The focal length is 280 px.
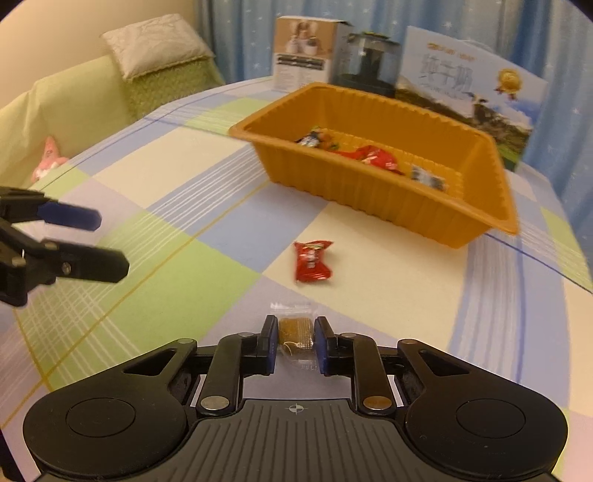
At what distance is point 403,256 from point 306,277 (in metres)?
0.090

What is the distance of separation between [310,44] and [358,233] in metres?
0.459

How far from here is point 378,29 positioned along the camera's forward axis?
596 millimetres

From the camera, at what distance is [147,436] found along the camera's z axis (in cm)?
4.1

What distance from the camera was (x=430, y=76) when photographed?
0.379 m

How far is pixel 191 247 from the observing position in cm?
21.8

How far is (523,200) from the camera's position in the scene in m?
0.323

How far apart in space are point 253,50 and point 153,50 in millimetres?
458

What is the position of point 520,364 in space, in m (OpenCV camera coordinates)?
(0.178, 0.086, 0.154)

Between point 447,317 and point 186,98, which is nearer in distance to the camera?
point 447,317

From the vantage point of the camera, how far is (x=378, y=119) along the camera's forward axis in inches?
13.37

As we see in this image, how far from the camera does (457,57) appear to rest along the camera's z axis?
0.327 meters

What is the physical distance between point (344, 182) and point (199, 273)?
0.469ft

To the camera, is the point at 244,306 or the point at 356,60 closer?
the point at 244,306

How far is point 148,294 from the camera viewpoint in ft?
0.602

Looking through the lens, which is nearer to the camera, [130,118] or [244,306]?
[244,306]

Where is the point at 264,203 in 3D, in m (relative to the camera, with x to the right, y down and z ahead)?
(-0.032, -0.052, 0.263)

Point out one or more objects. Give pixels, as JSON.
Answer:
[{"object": "green sofa", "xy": [74, 108]}]
